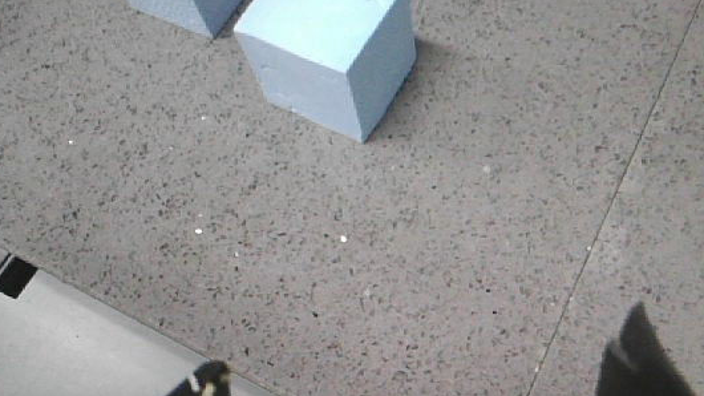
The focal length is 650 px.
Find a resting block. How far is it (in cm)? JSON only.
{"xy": [326, 33], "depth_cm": 29.7}
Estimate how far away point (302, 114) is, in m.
0.350
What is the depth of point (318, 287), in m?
0.311
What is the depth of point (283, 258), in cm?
31.9
